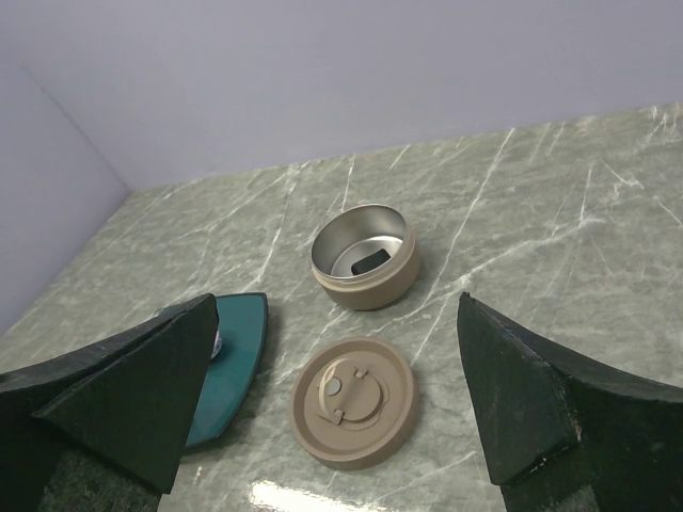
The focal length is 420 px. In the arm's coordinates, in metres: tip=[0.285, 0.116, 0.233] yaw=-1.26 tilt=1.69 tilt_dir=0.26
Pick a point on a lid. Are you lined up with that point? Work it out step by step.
Lid: pixel (354, 399)
Spot straight below the gripper: (463, 500)
Error right in the image ≈ -0.074 m
Error up in the image ≈ 0.081 m
Image right, in the arm's axes = (cos(yaw), sin(yaw)) = (cos(-1.26), sin(-1.26)) = (0.306, -0.952)
Image up, in the arm's axes = (-sin(yaw), cos(yaw)) = (0.952, 0.306)
Move = error right · image right + error up · image up = -0.074 · (0.306, -0.952) + 0.081 · (0.952, 0.306) = (0.054, 0.095) m
Goal = tip + move = (0.285, 0.116) + (0.054, 0.095) = (0.339, 0.211) m
Length of the move = √(0.054² + 0.095²) = 0.109 m
Lined up (within 0.02 m)? 0.109 ≥ 0.02, so no
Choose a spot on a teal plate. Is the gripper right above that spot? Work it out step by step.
Teal plate: pixel (242, 312)
Spot straight below the gripper: (463, 500)
Error right in the image ≈ -0.209 m
Error up in the image ≈ 0.211 m
Image right, in the arm's axes = (cos(yaw), sin(yaw)) = (cos(-1.26), sin(-1.26)) = (0.306, -0.952)
Image up, in the arm's axes = (-sin(yaw), cos(yaw)) = (0.952, 0.306)
Move = error right · image right + error up · image up = -0.209 · (0.306, -0.952) + 0.211 · (0.952, 0.306) = (0.137, 0.264) m
Goal = tip + move = (0.285, 0.116) + (0.137, 0.264) = (0.422, 0.380) m
Length of the move = √(0.137² + 0.264²) = 0.297 m
Lined up (within 0.02 m)? 0.297 ≥ 0.02, so no
